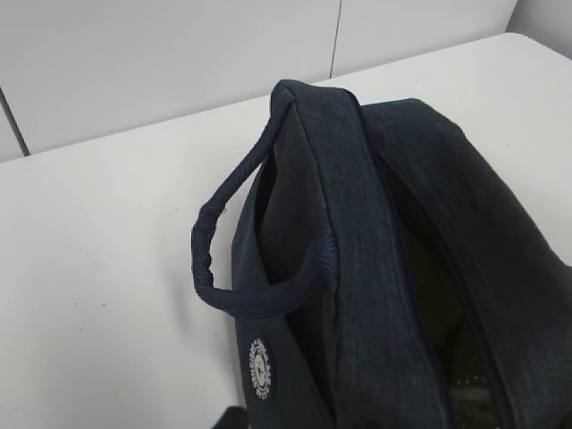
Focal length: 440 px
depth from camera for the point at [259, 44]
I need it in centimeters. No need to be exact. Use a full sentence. Looking through the camera, the point at [259, 44] is about 57 centimeters away.
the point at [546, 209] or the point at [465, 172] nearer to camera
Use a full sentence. Looking at the point at [546, 209] and the point at [465, 172], the camera sits closer to the point at [465, 172].
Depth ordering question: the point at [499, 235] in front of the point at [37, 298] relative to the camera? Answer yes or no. yes
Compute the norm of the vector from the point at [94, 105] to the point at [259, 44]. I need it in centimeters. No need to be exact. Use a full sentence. The Euclidean distance from the point at [94, 105] to the point at [259, 44] measures 22 centimeters.
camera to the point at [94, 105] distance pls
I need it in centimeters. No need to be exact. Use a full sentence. In camera coordinates, the point at [94, 105] has a depth of 52 centimeters.
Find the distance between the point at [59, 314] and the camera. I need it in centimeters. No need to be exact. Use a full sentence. The range from the camera to the point at [59, 314] is 37 centimeters.
